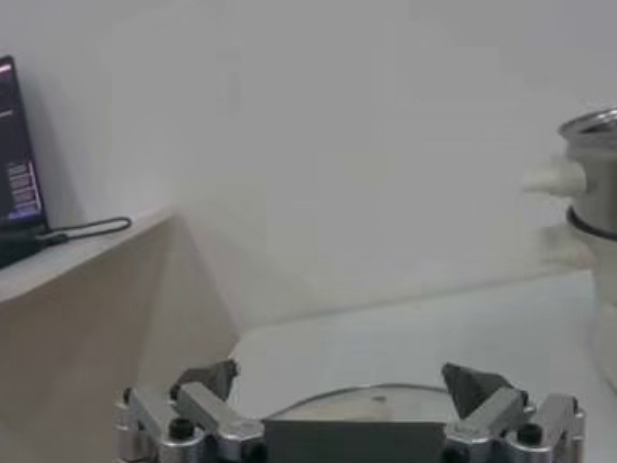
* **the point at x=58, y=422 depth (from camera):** 90 cm.
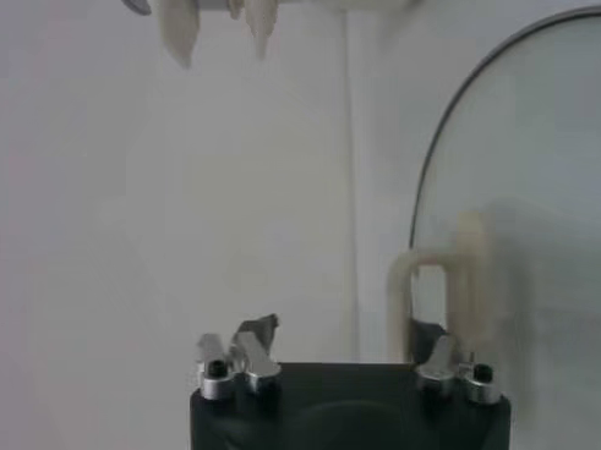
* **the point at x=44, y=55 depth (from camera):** 55 cm.
